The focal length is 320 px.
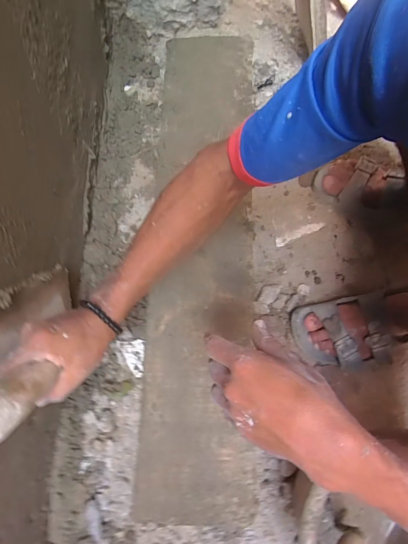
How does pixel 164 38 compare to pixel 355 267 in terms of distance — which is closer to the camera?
pixel 355 267

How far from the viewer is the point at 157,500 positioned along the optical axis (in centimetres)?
45.6

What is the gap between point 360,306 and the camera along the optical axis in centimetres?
51.9

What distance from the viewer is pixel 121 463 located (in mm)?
502

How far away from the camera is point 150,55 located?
0.686 m

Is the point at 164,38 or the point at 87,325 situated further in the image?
the point at 164,38

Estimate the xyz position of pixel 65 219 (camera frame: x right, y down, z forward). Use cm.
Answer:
(-21.3, -8.0, 49.0)

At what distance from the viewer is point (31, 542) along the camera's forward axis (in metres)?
0.422

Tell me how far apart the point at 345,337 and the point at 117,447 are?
0.402 meters

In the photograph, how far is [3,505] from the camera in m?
0.346

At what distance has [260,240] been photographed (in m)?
0.586

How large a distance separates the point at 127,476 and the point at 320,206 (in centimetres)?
57.2

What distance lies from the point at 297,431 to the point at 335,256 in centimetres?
41.9

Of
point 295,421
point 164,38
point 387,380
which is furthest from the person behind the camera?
point 164,38

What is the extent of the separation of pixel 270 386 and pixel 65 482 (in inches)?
16.66

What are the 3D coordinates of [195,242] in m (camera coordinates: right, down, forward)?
(-0.010, -0.035, 0.380)

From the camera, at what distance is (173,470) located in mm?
467

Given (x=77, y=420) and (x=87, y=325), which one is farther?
(x=77, y=420)

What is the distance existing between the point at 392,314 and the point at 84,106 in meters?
0.609

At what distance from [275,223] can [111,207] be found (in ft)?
1.026

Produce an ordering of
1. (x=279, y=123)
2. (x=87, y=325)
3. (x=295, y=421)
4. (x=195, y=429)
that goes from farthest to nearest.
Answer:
1. (x=195, y=429)
2. (x=87, y=325)
3. (x=279, y=123)
4. (x=295, y=421)

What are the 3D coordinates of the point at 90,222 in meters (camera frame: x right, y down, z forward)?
(-0.208, -0.091, 0.583)

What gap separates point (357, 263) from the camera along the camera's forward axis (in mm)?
587
